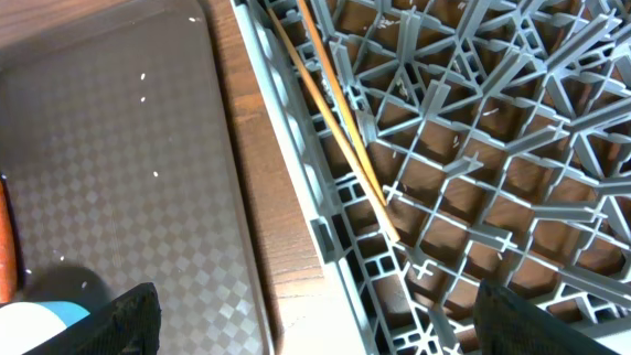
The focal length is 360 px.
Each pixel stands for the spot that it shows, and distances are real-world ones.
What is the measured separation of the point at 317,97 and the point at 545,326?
0.877 feet

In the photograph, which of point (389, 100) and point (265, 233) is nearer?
point (389, 100)

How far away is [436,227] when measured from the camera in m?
0.307

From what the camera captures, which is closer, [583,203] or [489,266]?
[583,203]

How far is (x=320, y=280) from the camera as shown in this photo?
32.7 cm

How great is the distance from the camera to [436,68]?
0.979 feet

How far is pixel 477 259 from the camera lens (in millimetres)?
301

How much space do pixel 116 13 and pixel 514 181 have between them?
430mm

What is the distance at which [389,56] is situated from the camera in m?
0.317

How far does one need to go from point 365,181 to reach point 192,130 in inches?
7.21

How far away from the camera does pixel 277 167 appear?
343mm

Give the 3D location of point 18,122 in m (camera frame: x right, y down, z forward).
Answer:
(-0.335, -0.061, 0.404)

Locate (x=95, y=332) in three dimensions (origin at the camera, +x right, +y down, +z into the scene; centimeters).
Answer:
(-4.0, 2.8, 6.4)

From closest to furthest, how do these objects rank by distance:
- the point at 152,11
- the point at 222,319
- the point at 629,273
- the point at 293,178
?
the point at 293,178
the point at 629,273
the point at 222,319
the point at 152,11

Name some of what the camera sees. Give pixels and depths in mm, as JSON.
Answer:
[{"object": "chopsticks", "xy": [349, 116], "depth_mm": 310}]

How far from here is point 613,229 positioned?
0.873ft

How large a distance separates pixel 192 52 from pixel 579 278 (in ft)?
1.290

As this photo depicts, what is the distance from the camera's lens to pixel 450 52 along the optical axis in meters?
0.309
